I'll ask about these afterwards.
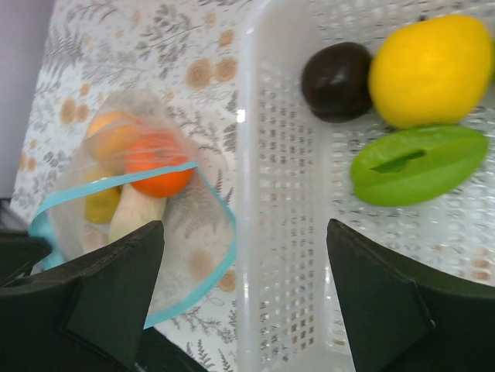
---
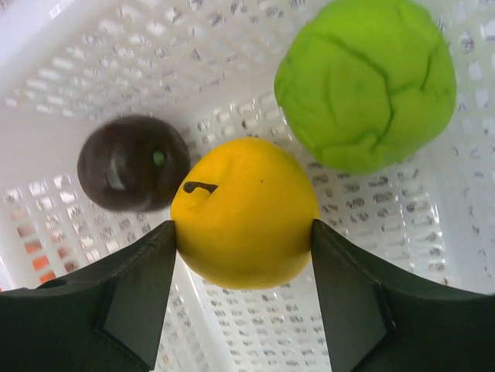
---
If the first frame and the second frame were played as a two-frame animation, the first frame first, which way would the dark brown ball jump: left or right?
left
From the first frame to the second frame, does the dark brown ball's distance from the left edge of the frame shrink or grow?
shrink
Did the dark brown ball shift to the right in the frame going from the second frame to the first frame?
yes
